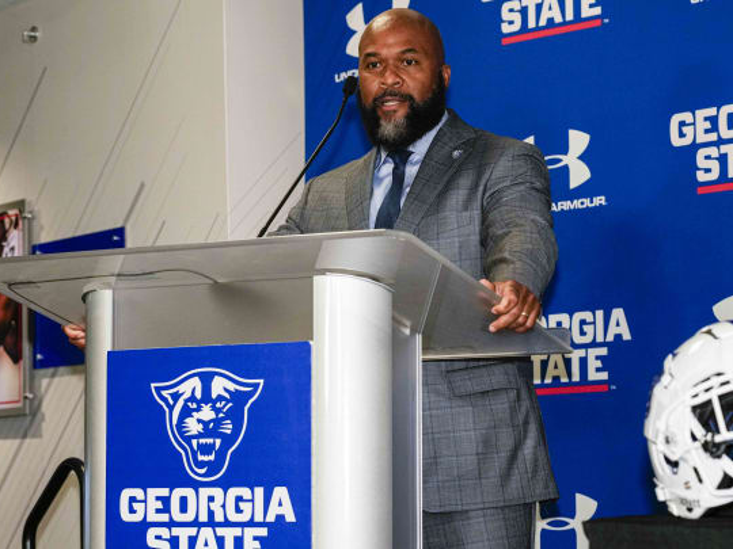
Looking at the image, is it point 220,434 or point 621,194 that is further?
point 621,194

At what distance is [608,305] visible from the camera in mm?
3419

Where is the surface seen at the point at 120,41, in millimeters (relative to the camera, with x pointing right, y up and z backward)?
(-973, 923, -4415)

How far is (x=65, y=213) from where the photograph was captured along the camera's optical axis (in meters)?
4.59

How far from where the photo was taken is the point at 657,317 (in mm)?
3314

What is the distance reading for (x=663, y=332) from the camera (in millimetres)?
3296

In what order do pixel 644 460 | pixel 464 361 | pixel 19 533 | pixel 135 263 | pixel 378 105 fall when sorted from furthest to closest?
pixel 19 533
pixel 644 460
pixel 378 105
pixel 464 361
pixel 135 263

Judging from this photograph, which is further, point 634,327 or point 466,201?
point 634,327

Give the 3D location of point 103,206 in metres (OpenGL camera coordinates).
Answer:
(-1.04, 0.27, -4.42)

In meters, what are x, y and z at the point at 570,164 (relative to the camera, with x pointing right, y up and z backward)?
(0.66, 0.36, -3.57)

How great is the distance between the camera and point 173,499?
1.55 m

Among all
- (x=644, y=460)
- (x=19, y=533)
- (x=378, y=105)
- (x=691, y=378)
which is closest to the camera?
(x=691, y=378)

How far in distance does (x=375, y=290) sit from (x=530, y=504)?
0.90m

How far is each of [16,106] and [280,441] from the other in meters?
3.79

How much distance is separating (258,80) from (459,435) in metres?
2.23

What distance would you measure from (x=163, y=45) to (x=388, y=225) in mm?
2080

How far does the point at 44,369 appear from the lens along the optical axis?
4.62 metres

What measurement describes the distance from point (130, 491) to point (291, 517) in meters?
0.26

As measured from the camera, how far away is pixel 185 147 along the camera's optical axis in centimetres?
410

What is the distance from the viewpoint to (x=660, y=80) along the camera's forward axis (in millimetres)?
3416

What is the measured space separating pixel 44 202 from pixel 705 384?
152 inches

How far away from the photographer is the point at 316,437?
148cm

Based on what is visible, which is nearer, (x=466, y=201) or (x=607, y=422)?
(x=466, y=201)
